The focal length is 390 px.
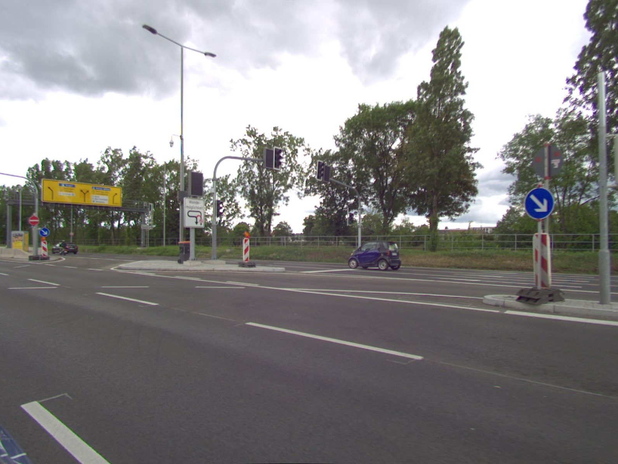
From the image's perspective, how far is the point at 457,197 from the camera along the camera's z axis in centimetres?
3450

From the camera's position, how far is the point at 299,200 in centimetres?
4825

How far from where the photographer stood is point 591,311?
687 cm

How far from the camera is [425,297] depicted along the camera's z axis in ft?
29.5

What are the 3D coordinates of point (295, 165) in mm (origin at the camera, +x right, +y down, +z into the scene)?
(-1597, -7475, 44505)

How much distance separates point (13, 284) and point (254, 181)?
35.9m

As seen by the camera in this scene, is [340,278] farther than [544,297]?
Yes

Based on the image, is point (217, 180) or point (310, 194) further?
point (310, 194)

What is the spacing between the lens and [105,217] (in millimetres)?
63438

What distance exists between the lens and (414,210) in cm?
3437

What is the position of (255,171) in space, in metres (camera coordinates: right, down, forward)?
(-7.00, -7.64, 49.87)

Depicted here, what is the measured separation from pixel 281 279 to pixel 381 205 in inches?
1039

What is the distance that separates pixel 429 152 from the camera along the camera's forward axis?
27020 mm

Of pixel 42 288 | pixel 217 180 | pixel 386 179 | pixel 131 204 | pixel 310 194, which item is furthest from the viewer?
pixel 131 204

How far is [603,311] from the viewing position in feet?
22.1

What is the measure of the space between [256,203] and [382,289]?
37.5 metres

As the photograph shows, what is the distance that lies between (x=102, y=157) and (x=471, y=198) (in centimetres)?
6533

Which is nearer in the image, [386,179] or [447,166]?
[447,166]

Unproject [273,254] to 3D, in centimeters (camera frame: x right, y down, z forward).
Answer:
(-326, 200, 3528)

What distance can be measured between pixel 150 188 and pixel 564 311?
59.0m

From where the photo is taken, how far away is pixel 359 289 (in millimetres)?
10618

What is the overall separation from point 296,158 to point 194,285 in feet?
121

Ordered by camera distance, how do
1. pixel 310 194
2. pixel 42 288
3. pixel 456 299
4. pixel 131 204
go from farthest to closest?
pixel 131 204
pixel 310 194
pixel 42 288
pixel 456 299
